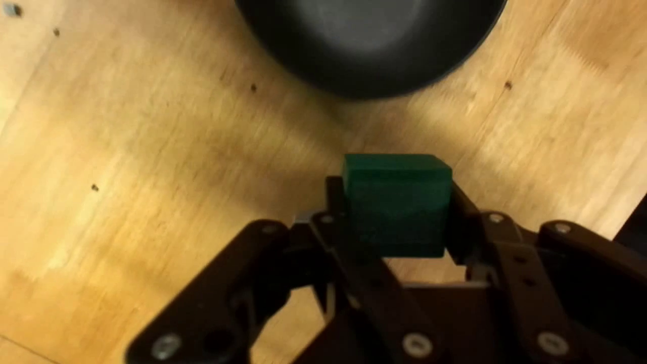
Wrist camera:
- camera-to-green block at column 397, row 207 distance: 14.8 cm
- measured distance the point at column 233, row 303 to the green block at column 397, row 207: 8.1 cm
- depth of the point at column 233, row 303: 8.8 cm
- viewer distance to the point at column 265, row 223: 11.8 cm
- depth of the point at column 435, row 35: 26.9 cm
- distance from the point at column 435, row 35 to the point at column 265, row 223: 21.6 cm
